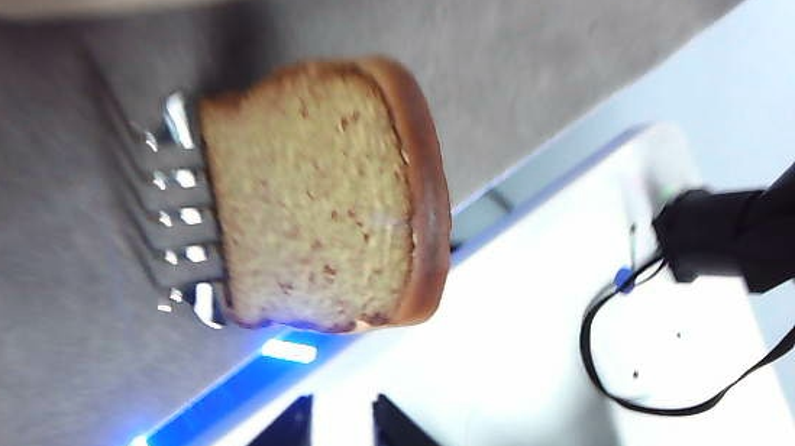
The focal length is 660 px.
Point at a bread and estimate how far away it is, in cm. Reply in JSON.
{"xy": [323, 155], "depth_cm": 25.1}
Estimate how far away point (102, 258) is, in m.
0.309
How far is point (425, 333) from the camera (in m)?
0.397
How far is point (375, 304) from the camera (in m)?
0.245
